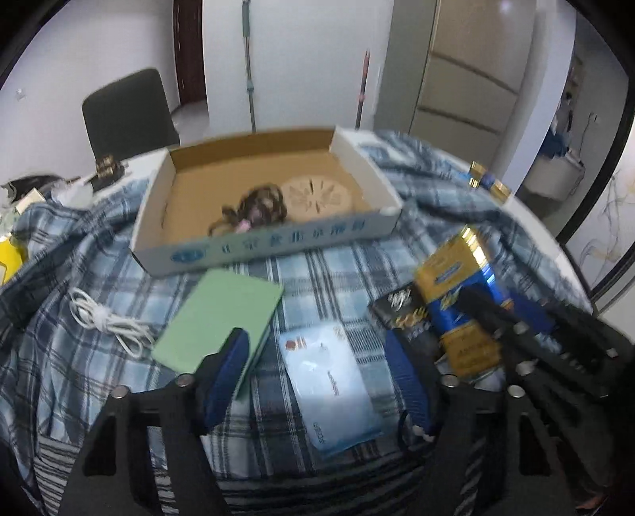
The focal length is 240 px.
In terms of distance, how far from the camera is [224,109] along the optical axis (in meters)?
1.072

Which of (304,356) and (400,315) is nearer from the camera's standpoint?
(304,356)

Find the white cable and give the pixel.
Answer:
[107,322]

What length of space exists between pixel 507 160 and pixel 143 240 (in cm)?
166.9

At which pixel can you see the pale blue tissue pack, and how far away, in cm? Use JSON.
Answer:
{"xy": [331, 385], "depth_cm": 12.5}

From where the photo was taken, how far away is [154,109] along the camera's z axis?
66.4 centimetres

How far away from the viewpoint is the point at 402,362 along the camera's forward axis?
0.089 m

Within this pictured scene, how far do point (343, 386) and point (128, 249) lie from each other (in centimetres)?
25.0

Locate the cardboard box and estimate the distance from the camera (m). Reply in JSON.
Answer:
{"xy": [274, 242], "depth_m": 0.198}

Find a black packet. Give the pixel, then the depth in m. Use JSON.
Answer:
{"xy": [403, 310], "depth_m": 0.167}

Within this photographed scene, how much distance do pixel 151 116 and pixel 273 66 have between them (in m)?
0.662

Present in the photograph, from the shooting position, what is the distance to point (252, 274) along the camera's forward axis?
0.201 m

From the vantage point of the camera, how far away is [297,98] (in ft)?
3.579

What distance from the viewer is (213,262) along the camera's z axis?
0.639 ft

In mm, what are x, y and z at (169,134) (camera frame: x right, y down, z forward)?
(-675, -606, 838)

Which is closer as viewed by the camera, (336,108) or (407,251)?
(407,251)

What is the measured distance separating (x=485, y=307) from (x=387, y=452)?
0.357ft

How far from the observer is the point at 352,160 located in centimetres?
28.3

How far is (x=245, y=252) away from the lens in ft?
0.645

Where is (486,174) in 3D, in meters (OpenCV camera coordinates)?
(0.305, -0.169, 0.338)
